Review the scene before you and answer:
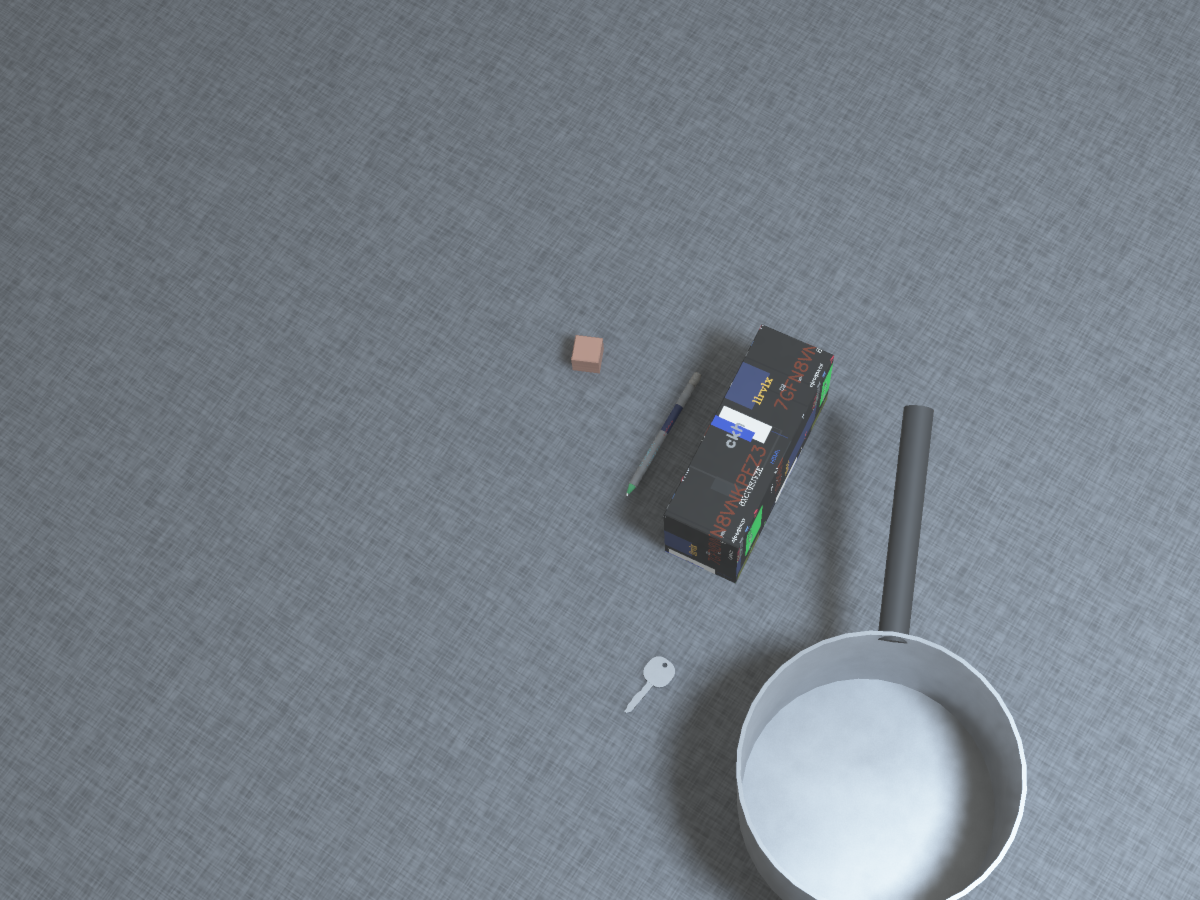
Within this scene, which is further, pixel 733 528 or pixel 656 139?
pixel 656 139

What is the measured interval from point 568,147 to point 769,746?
54.9 cm

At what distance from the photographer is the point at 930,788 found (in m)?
1.422

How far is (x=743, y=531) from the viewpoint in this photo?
1415mm

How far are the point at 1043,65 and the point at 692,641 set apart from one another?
600mm

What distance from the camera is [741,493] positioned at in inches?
56.14

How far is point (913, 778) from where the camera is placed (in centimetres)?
142.6

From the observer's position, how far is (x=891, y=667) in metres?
1.420

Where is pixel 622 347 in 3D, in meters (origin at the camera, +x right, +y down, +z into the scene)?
(0.019, -0.085, 1.572)

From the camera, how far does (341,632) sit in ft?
4.898

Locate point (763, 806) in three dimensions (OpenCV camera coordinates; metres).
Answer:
(0.122, 0.266, 1.423)

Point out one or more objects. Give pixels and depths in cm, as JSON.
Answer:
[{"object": "box", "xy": [747, 453], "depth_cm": 143.8}, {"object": "pen", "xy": [663, 432], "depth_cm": 153.5}]

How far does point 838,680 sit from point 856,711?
2.7cm

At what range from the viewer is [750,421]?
56.97 inches

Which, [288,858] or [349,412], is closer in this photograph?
[288,858]

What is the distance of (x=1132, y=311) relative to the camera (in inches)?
61.50

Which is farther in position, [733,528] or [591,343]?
[591,343]

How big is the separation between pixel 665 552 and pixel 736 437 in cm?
12.1
